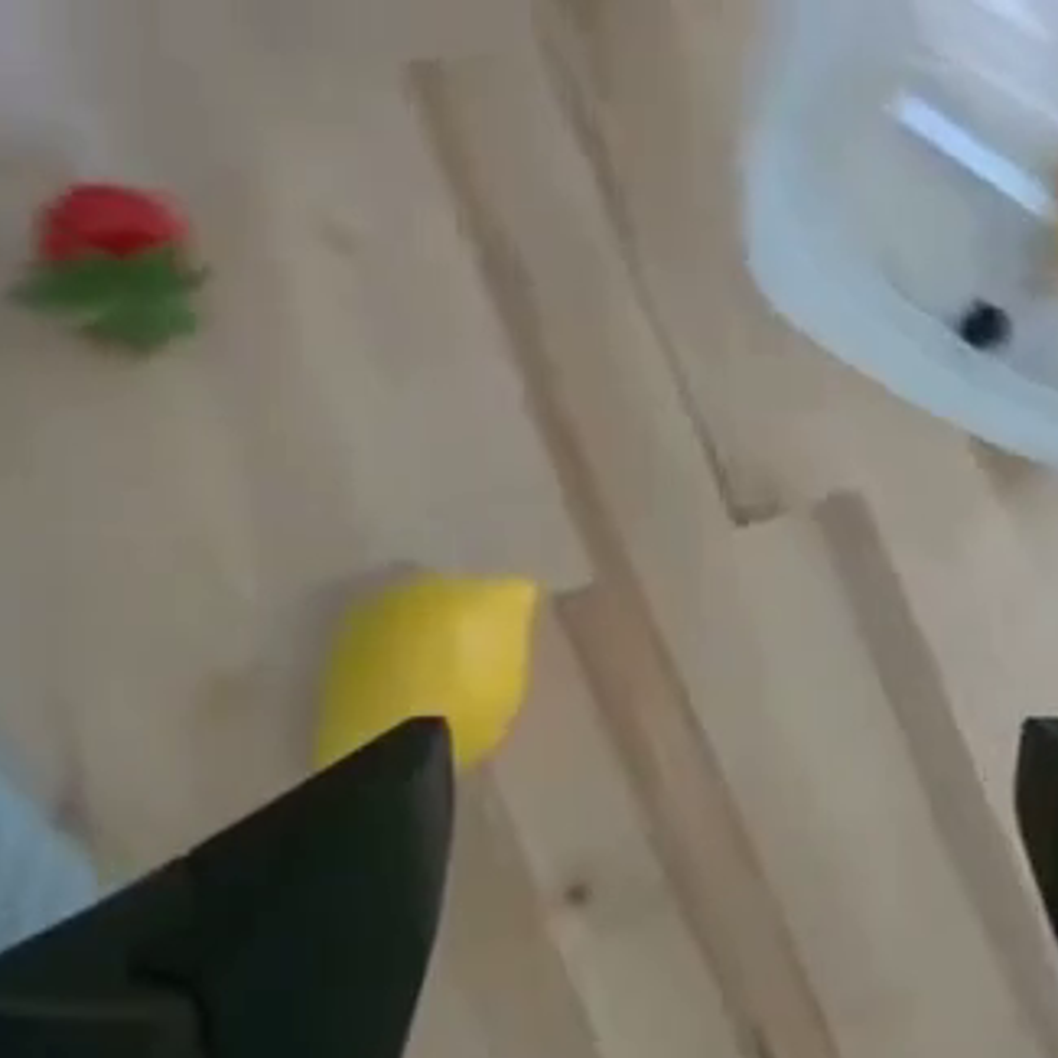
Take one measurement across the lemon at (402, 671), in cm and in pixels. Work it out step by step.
Real span: about 4.6 cm
Edge pixels: (327, 668), (529, 677)
Span in the image = sqrt((529 - 327)^2 + (677 - 668)^2) = 202 px
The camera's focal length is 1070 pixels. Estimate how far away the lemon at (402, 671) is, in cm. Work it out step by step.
Depth = focal length * real span / span in the image = 1070 * 4.6 / 202 = 24.4 cm
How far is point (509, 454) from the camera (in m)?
0.28
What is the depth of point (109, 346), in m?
0.26
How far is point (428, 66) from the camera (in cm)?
29.5
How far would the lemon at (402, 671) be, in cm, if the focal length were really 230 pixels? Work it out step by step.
Depth = focal length * real span / span in the image = 230 * 4.6 / 202 = 5.2 cm
